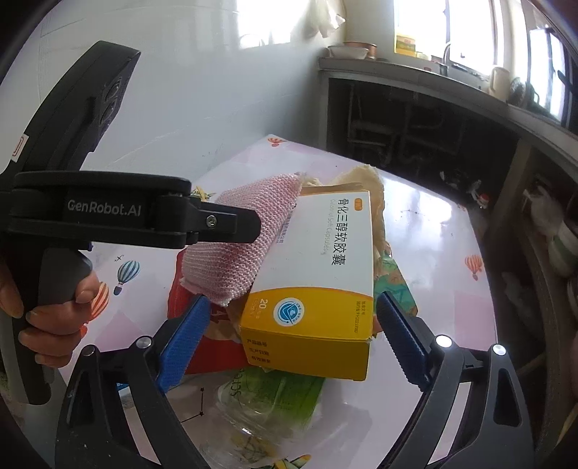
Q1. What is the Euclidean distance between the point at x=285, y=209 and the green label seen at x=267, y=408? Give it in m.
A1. 0.130 m

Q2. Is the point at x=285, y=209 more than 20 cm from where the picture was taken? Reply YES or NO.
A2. NO

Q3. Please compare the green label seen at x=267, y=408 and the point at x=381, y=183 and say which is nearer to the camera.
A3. The green label seen at x=267, y=408

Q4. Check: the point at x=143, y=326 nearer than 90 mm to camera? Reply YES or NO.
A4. NO

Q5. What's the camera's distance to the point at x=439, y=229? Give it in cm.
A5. 31.1 cm

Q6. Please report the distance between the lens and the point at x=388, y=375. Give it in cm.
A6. 16.3 cm

